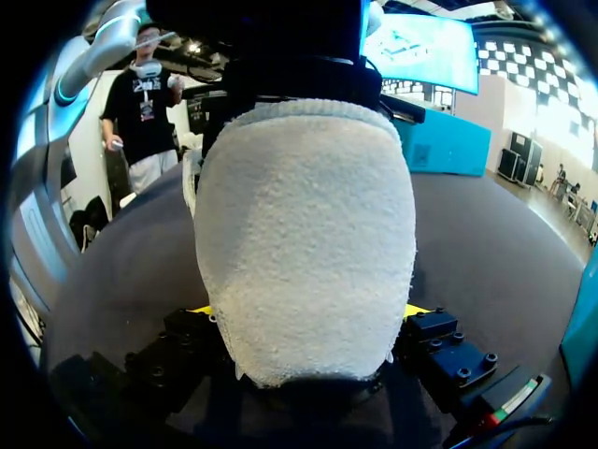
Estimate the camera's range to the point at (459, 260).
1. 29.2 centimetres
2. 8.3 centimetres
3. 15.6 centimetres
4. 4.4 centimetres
3. 15.6 centimetres
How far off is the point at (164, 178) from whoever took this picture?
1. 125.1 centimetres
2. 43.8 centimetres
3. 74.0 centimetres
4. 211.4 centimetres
2. 43.8 centimetres
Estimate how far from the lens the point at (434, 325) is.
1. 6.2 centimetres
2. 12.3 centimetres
1. 6.2 centimetres
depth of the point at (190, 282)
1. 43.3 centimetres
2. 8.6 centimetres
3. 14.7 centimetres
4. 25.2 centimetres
3. 14.7 centimetres
